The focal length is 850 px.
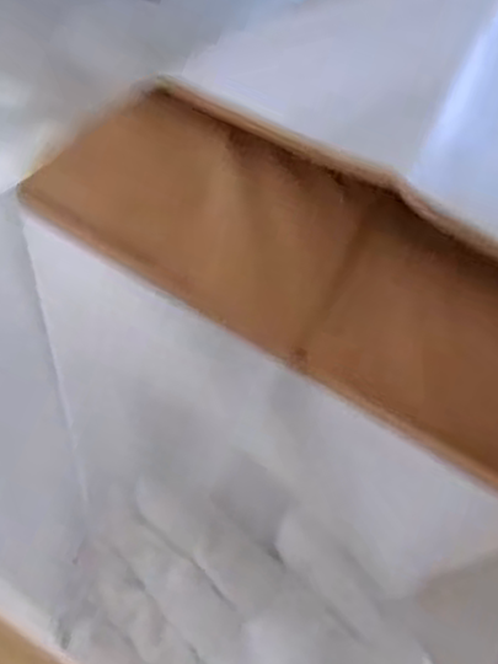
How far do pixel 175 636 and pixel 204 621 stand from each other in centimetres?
1.3

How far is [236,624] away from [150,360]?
108 millimetres

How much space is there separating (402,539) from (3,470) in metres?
0.163

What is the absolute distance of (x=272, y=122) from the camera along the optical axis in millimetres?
357

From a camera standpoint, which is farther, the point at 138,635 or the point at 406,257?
the point at 406,257

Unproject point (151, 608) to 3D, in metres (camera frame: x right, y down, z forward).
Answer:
(-0.037, 0.102, 0.339)

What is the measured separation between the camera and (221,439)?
0.367 metres

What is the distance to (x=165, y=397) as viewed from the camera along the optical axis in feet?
1.207

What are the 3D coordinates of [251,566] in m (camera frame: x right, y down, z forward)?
(0.000, 0.087, 0.342)

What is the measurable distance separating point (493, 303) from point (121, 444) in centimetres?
16.9

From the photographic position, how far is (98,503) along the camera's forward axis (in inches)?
13.99

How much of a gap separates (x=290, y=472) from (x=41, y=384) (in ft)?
0.364

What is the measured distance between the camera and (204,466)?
0.360 m

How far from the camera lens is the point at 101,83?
0.323 m

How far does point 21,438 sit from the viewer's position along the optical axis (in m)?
0.360

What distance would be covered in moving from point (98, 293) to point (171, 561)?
0.114 m

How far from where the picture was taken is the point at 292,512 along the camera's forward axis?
0.360 meters

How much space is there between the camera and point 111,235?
0.368 metres

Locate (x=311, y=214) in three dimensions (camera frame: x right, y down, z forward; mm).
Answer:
(28, -53, 379)
